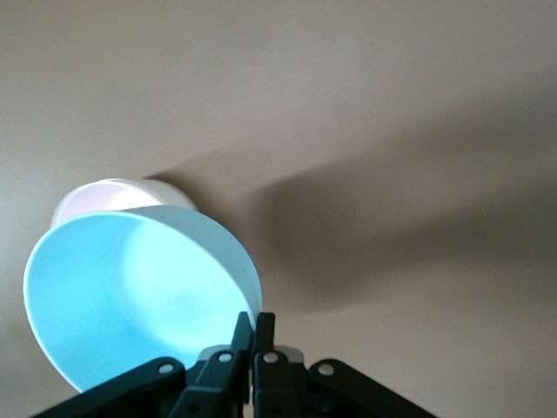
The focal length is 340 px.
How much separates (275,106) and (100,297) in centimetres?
17.5

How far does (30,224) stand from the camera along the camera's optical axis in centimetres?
37.6

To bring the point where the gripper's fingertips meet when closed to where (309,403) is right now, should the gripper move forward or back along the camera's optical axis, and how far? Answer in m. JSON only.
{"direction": "back", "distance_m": 0.056}

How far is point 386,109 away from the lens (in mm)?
234

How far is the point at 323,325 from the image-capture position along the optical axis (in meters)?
0.303

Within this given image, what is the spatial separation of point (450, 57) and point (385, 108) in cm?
4.9

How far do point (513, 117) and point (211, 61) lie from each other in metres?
0.215

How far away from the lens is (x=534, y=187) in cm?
22.2

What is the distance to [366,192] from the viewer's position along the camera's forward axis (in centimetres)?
25.5

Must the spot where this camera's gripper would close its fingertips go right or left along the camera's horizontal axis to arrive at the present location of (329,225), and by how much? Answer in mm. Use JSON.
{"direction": "right", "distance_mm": 50}

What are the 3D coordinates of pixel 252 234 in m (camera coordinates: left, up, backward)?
(0.024, -0.021, -0.296)

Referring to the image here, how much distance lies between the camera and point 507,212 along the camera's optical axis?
0.758ft

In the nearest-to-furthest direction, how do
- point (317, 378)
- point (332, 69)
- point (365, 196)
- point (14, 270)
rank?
point (317, 378), point (332, 69), point (365, 196), point (14, 270)

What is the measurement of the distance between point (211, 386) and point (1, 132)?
1.280 feet

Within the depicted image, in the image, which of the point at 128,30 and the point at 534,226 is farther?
the point at 128,30

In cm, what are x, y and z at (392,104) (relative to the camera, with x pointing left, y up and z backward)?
(-7.7, 7.4, -23.2)

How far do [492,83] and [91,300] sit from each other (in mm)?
272

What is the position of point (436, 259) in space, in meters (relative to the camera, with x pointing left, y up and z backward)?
(-0.119, -0.038, -0.256)

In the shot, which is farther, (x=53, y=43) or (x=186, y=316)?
(x=53, y=43)

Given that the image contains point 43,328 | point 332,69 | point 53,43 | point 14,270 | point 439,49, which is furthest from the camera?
point 14,270

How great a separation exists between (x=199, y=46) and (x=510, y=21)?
20.9cm

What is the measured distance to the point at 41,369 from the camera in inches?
18.06

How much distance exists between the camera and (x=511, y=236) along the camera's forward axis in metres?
0.235

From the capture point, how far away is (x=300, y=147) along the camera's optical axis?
26.1 cm

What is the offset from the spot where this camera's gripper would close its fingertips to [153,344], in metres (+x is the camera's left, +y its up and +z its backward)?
(0.064, -0.019, -0.033)

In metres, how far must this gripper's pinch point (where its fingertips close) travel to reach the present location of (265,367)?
0.053

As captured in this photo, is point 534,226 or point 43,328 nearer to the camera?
point 43,328
